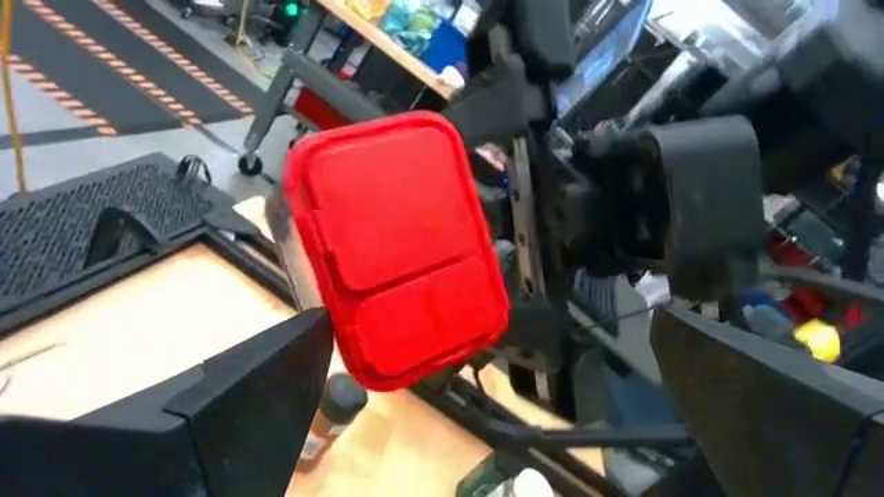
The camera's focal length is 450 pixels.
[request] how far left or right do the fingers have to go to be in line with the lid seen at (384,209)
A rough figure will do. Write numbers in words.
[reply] twenty-five millimetres left
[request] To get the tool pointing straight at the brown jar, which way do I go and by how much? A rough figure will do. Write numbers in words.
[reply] one hundred three millimetres left and two hundred nine millimetres down
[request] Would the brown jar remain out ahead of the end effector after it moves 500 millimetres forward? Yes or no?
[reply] no
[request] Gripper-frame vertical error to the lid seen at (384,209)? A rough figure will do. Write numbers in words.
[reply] twenty-eight millimetres up
